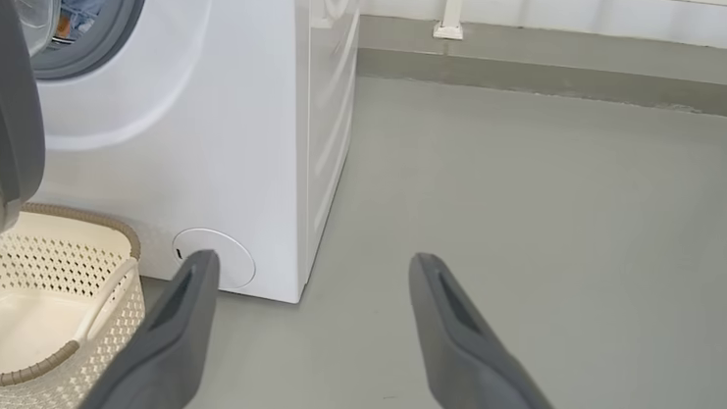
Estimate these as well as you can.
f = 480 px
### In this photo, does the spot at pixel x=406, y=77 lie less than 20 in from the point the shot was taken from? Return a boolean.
false

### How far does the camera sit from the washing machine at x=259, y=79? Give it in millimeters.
396 mm

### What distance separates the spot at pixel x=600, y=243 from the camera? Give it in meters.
0.707 m

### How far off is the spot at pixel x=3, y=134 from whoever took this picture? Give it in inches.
8.3 in

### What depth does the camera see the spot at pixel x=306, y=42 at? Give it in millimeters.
399 mm

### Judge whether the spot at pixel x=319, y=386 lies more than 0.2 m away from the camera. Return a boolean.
true

